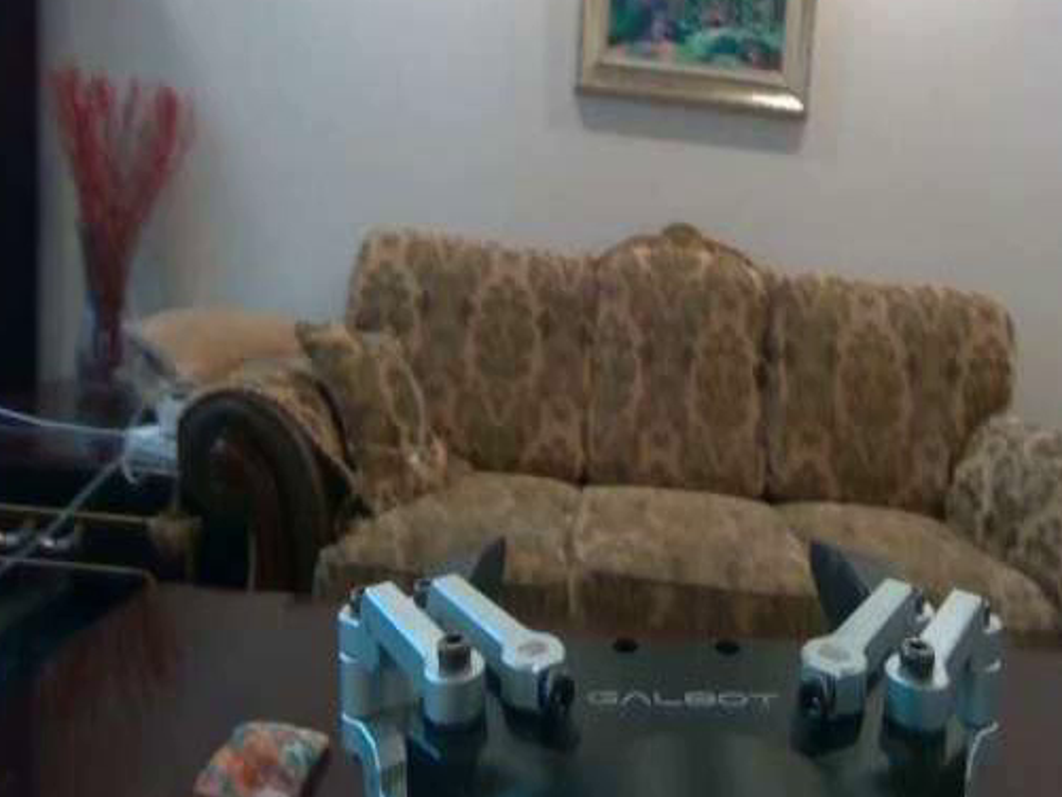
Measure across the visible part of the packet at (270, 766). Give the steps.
Actual size ~ 8.3 cm
Opposite edges: (220, 748), (304, 779)
Apparent size = sqrt((304 - 220)**2 + (779 - 748)**2) = 90 px
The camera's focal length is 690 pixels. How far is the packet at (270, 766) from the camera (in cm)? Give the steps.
Distance from the camera = focal length * actual size / apparent size = 690 * 8.3 / 90 = 63.6 cm
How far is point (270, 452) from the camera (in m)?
1.44
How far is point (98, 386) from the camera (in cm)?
203.8
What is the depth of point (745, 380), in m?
2.03
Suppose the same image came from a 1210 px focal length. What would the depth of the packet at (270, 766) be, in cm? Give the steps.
Distance from the camera = focal length * actual size / apparent size = 1210 * 8.3 / 90 = 111.6 cm
